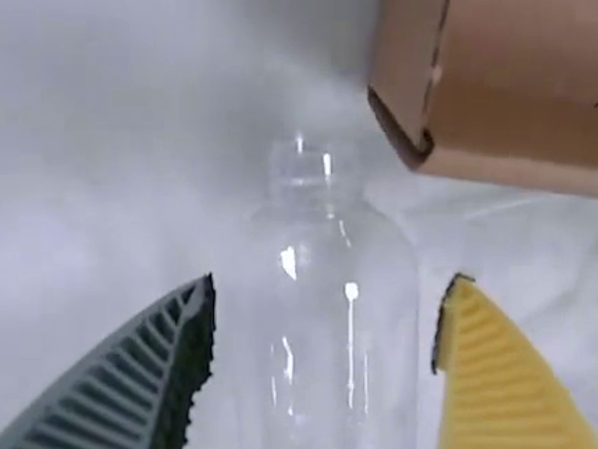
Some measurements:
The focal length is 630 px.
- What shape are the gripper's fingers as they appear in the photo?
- They are wedge-shaped, narrowing towards their tips.
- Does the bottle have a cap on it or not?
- No, it's uncapped
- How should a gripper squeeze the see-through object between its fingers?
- Gently, around its sides
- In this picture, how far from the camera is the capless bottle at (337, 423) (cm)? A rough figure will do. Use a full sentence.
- By my estimate, the capless bottle at (337, 423) is 16 cm from the camera.
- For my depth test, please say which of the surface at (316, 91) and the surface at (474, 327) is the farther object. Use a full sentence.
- When the surface at (316, 91) and the surface at (474, 327) are compared by camera distance, the farther is the surface at (316, 91).
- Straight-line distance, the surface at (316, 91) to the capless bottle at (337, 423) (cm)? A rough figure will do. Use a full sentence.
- Between the surface at (316, 91) and the capless bottle at (337, 423), the distance is 8 cm.
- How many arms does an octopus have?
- An octopus has eight arms.
